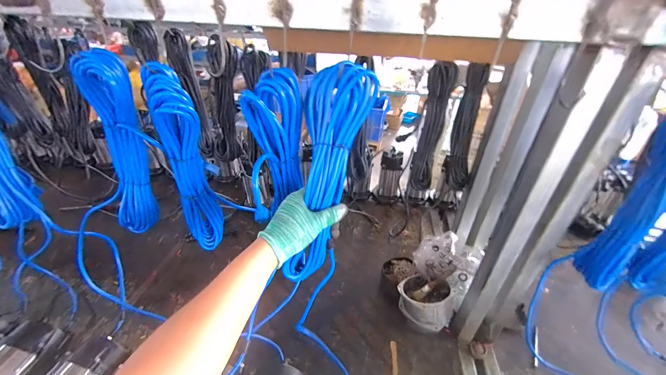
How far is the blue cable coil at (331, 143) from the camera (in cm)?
45.0
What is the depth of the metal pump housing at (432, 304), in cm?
80.4
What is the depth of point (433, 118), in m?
0.728
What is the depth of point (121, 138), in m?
0.503
